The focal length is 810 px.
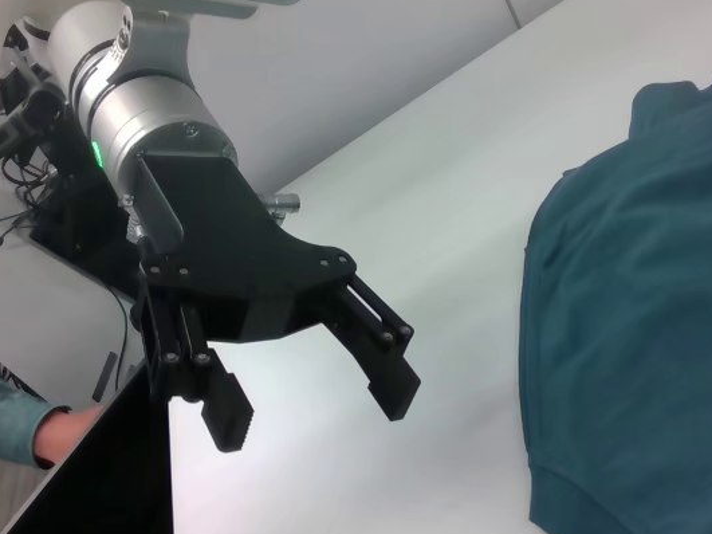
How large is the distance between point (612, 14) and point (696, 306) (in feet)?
1.283

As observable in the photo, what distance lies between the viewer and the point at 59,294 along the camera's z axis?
1.872 m

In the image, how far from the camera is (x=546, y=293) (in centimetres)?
43.7

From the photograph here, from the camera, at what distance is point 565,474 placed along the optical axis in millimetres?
341

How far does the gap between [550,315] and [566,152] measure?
0.557ft

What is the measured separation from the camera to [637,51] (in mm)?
607

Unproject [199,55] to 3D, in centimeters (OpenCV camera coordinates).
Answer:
(-14.4, -19.4, 74.5)

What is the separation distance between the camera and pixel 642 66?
0.583 m

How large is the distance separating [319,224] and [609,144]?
248 millimetres

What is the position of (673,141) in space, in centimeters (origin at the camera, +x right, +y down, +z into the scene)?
(17.7, -7.0, 45.8)

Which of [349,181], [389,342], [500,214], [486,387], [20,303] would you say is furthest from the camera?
[20,303]

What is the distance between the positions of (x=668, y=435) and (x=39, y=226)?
5.344 ft

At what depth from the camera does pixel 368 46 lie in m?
0.779

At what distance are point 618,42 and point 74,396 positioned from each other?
170.6cm

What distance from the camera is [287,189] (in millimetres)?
779

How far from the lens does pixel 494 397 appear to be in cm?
40.2

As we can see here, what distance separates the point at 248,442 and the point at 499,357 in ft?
0.534

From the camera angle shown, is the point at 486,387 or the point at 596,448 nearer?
the point at 596,448

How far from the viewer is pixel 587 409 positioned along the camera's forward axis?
0.361m

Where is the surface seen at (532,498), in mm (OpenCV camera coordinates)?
(73, 96, 340)

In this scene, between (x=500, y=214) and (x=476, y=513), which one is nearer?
(x=476, y=513)

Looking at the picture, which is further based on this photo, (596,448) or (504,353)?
(504,353)

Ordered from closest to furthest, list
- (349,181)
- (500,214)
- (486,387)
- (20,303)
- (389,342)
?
(389,342) → (486,387) → (500,214) → (349,181) → (20,303)
